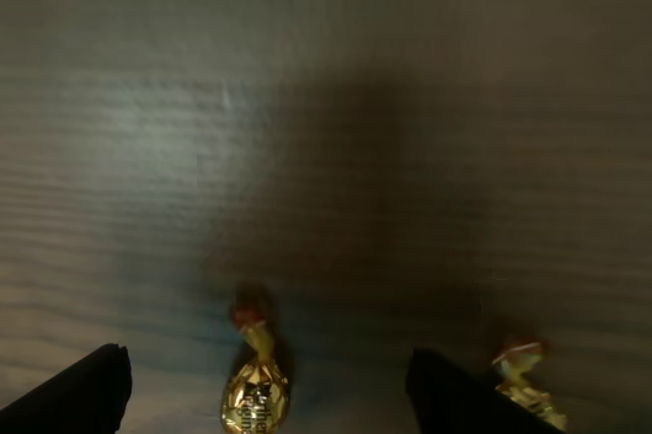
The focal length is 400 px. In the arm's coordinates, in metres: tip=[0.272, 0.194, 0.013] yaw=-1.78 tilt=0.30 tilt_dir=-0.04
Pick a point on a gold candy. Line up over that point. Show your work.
Gold candy: pixel (254, 400)
Going straight down, the gripper lands at: (280, 306)
Gap right in the picture ≈ -0.007 m
Gap up in the picture ≈ -0.028 m
Picture right, in the arm's axes = (cos(yaw), sin(yaw)) = (cos(-1.78), sin(-1.78)) = (-0.208, -0.978)
Picture up, in the arm's axes = (-sin(yaw), cos(yaw)) = (0.978, -0.208)
Move = gap right × picture right + gap up × picture up = -0.007 × (-0.208, -0.978) + (-0.028) × (0.978, -0.208) = (-0.026, 0.013) m
New position = tip + move = (0.272, 0.194) + (-0.026, 0.013) = (0.246, 0.207) m
Distance to move = √((-0.026)² + 0.013²) = 0.029 m
Lined up already (within 0.02 m)? 0.029 ≥ 0.02, so no
